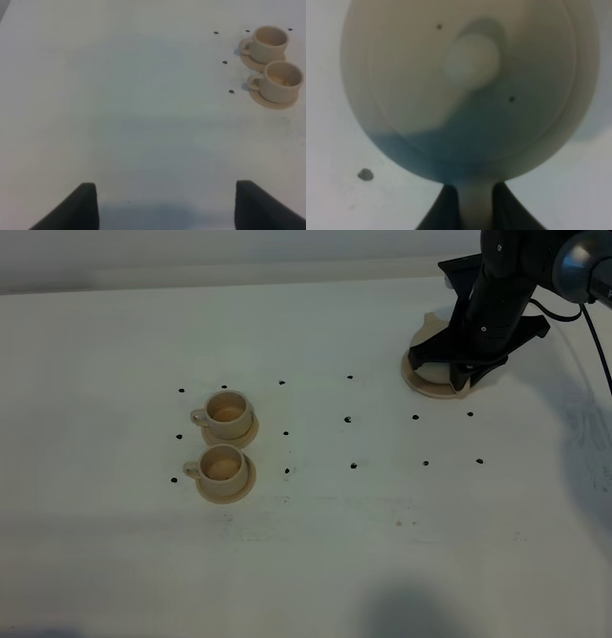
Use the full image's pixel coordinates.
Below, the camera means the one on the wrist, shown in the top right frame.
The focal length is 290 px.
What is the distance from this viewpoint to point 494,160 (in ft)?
0.52

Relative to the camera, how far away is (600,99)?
15.5cm

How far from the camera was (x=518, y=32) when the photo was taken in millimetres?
138

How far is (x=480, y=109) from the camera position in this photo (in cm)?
14.7

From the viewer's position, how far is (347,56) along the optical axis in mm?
146

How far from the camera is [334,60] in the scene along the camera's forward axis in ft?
0.49

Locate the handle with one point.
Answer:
(476, 203)

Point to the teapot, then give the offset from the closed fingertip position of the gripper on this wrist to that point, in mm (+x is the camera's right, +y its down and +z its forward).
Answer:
[468, 86], offset (2, -44, 24)

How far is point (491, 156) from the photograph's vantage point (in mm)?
157

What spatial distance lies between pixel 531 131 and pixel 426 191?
6.9 cm

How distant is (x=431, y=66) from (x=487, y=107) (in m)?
0.03

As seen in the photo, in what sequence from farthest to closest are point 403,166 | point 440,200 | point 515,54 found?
1. point 403,166
2. point 515,54
3. point 440,200

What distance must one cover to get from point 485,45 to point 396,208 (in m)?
0.11

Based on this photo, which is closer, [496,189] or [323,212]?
[496,189]

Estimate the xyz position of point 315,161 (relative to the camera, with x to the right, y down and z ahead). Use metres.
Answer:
(-0.081, 0.026, 0.166)

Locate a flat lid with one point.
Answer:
(411,57)

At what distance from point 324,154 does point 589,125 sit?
14.7 centimetres

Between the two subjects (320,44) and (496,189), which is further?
(320,44)

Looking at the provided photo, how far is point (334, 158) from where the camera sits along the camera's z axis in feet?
0.54

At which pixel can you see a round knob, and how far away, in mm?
(472, 62), 140 mm

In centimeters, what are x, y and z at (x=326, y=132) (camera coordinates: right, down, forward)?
(-7.3, 0.9, 16.1)
